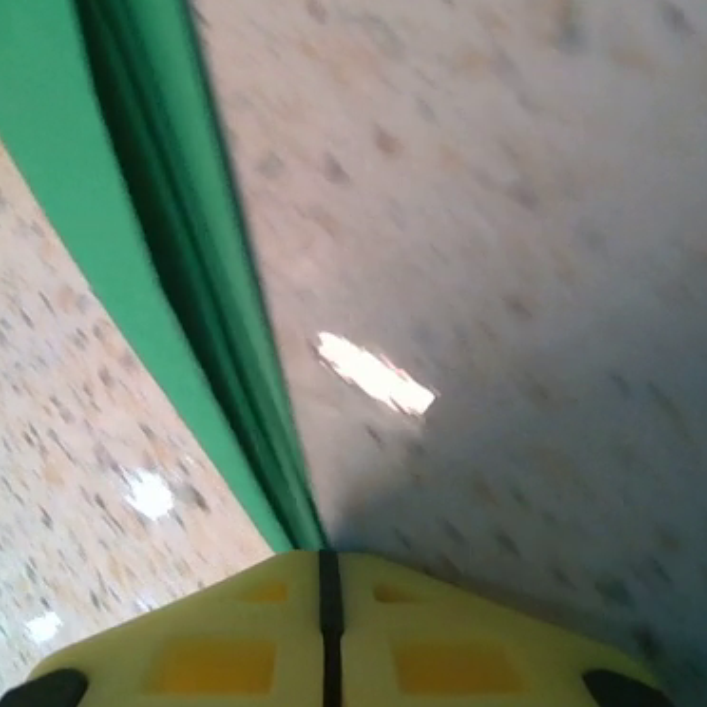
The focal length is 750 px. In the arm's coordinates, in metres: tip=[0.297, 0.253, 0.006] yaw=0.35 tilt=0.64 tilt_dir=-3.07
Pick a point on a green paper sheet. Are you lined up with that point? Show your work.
Green paper sheet: pixel (63, 8)
Going straight down, the gripper lands at: (340, 585)
Offset right in the image ≈ -0.042 m
Offset up in the image ≈ 0.071 m
Image right, in the arm's axes = (cos(yaw), sin(yaw)) = (cos(0.35), sin(0.35)) = (0.939, 0.343)
Image up, in the arm's axes = (-sin(yaw), cos(yaw)) = (-0.343, 0.939)
Move = offset right × image right + offset up × image up = -0.042 × (0.939, 0.343) + 0.071 × (-0.343, 0.939) = (-0.064, 0.052) m
Target = tip + move = (0.297, 0.253) + (-0.064, 0.052) = (0.233, 0.305) m
Length of the move = √((-0.064)² + 0.052²) = 0.082 m
Lined up (within 0.02 m)? 0.082 ≥ 0.02, so no
